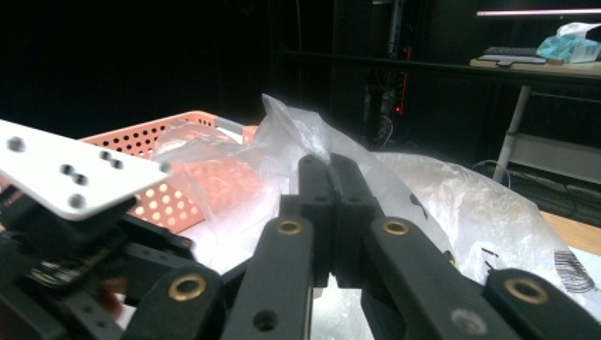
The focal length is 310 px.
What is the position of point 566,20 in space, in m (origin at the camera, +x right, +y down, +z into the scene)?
(0.988, -0.555, 1.139)

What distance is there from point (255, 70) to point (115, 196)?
1218mm

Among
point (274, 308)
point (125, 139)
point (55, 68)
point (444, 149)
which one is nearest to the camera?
point (274, 308)

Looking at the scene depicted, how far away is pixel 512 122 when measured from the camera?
4.503 feet

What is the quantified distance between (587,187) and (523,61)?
2.486 feet

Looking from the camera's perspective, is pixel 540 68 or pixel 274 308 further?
pixel 540 68

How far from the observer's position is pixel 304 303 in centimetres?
5.1

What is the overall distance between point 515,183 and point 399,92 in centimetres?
85.5

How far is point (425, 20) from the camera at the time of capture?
175.4 cm

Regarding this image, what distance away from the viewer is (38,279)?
0.139 m

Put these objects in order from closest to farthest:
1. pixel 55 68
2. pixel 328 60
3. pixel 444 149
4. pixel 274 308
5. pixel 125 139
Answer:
pixel 274 308
pixel 125 139
pixel 55 68
pixel 328 60
pixel 444 149

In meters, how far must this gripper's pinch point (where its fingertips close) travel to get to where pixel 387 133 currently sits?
1.950

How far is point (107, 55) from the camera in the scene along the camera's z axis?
3.037 ft

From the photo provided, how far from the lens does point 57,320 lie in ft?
0.446

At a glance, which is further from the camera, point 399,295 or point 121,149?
point 121,149

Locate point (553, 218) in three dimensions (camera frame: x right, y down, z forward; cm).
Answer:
(33.4, 6.5, 40.3)

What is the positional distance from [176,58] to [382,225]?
122.2 cm

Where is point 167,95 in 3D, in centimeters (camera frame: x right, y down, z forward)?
(-48.2, -27.1, 112.3)

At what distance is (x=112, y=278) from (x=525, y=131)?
1693 millimetres

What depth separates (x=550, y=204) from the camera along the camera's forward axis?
151.3 centimetres

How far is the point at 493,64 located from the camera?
1003mm

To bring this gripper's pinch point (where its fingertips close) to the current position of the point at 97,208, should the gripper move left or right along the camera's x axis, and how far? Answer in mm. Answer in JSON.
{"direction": "left", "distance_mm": 95}

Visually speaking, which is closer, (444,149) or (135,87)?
(135,87)

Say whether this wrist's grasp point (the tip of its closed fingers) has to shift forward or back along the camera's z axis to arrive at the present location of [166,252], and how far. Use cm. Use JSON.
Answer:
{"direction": "forward", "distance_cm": 7.8}

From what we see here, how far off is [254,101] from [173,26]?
1.366 ft

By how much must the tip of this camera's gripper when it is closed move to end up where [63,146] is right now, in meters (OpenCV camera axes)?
(-0.118, -0.017, 0.028)

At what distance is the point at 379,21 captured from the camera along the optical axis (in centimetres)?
170.5
